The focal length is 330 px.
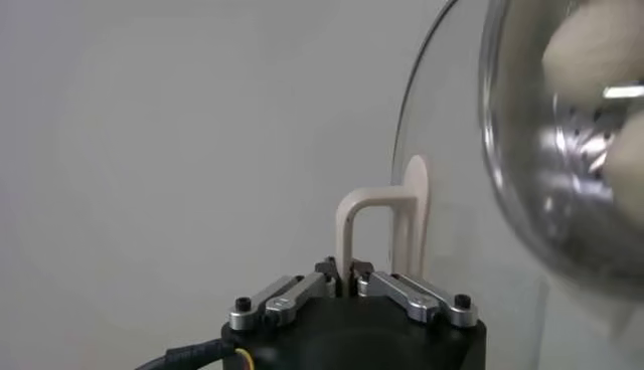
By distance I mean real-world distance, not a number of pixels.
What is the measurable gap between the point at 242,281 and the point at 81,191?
0.325m

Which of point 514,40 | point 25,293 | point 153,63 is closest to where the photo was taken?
point 514,40

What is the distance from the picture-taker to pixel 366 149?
1.719ft

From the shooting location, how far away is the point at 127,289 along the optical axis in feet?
1.995

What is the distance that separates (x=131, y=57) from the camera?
52.1 cm

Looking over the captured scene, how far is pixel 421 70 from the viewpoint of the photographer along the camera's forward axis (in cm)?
49.3

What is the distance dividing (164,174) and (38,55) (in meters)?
0.273

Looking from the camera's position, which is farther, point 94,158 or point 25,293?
point 25,293

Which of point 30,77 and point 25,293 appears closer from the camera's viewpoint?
point 30,77

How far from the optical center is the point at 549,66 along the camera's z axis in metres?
0.262

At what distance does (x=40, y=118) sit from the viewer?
21.79 inches

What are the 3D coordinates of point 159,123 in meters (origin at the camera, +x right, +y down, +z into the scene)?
(-0.272, -0.107, 0.540)

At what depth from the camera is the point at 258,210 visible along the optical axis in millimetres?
558

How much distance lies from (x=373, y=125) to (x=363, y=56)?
103mm

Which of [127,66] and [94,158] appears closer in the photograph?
[127,66]

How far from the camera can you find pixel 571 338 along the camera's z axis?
0.494m

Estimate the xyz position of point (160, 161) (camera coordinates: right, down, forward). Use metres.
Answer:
(-0.278, -0.045, 0.555)

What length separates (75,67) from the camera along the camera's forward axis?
532mm

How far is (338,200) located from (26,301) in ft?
2.054

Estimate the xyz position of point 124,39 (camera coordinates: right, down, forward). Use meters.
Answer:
(-0.317, -0.233, 0.515)

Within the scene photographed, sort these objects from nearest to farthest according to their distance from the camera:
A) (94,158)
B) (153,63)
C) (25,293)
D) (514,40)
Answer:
(514,40), (153,63), (94,158), (25,293)

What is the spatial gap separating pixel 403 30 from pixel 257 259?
43.6 centimetres

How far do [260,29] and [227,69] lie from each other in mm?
78
